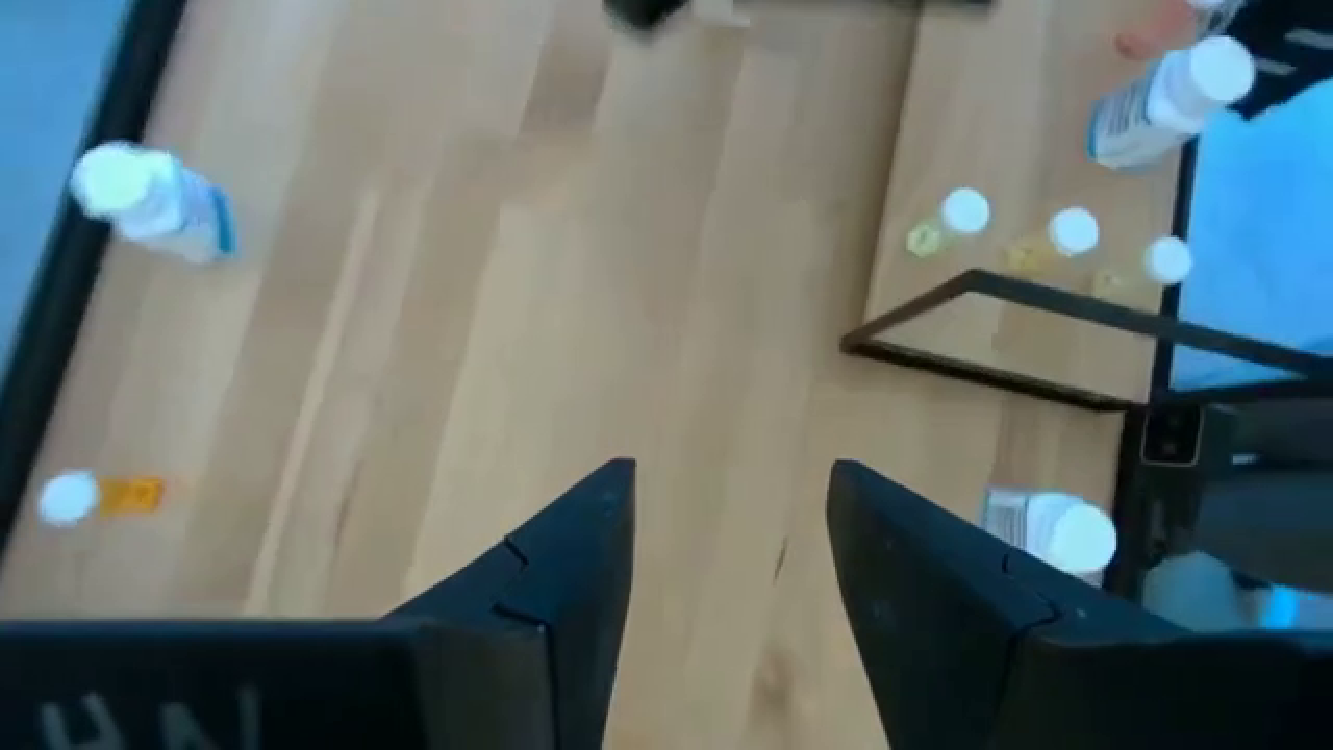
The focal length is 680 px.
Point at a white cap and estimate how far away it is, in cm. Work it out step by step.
Position in the image: (71, 496)
Opposite edges: (68, 471), (68, 526)
Span in pixels = 526 - 471 = 55 px
Real span ~ 2.9 cm
Distance from the camera = focal length * real span / span in pixels = 680 * 2.9 / 55 = 35.9 cm
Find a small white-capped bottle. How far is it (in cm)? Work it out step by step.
Position in the image: (136, 188)
Opposite edges: (143, 245), (172, 156)
Span in pixels = sqrt((172 - 143)**2 + (245 - 156)**2) = 94 px
Real span ~ 5.4 cm
Distance from the camera = focal length * real span / span in pixels = 680 * 5.4 / 94 = 39.1 cm
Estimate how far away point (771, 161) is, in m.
0.487
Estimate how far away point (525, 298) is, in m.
0.458
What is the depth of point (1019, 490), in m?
0.469
